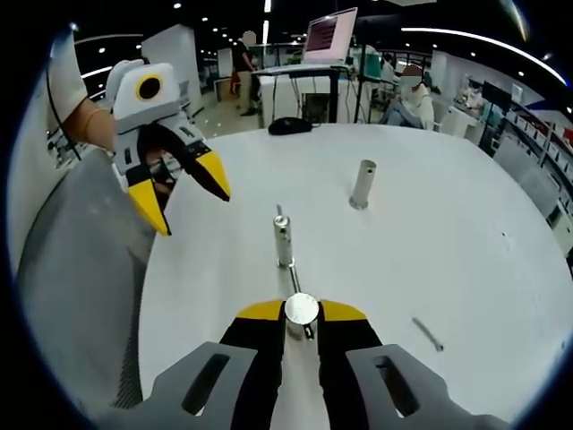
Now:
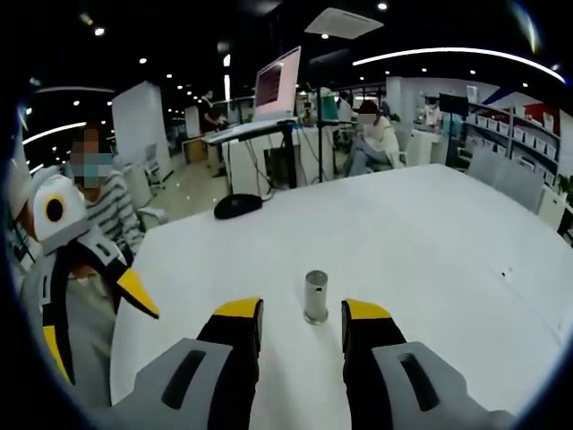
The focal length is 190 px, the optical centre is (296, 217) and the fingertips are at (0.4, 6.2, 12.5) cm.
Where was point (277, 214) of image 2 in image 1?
[324, 139]
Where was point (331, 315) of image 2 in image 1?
[370, 207]
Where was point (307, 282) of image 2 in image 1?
[360, 167]
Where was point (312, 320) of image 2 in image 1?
[357, 205]
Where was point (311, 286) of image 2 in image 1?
[363, 169]
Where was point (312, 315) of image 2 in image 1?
[356, 201]
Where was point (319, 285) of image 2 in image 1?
[370, 167]
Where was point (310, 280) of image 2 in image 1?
[363, 165]
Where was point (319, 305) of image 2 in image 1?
[363, 194]
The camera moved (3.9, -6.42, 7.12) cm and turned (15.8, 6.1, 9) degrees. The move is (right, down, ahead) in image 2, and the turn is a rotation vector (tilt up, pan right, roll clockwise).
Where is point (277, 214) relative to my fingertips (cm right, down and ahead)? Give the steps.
Same point in image 1: (324, 139)
Lens distortion: too large to triangulate
Estimated depth: about 38.3 cm
Right of the camera = (x - centre x) * depth / focal length = (277 - 296) * 38.3 / 190 = -3.8 cm
Down from the camera = (y - centre y) * depth / focal length = (214 - 217) * 38.3 / 190 = -0.6 cm
Offset = (right, down, depth) - fingertips = (-3.8, -0.6, 38.3) - (0.4, 6.2, 12.5) = (-4.2, -6.8, 25.8) cm
Would closing now pinch that exact spot? no
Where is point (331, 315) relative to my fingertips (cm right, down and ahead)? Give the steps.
Same point in image 1: (370, 207)
Lens distortion: too large to triangulate
Estimated depth: about 18.4 cm
Right of the camera: about 3.8 cm
Down from the camera: about 10.6 cm
Offset = (right, down, depth) - fingertips = (3.8, 10.6, 18.4) - (0.4, 6.2, 12.5) = (3.4, 4.4, 5.9) cm
Would closing now pinch that exact spot? no
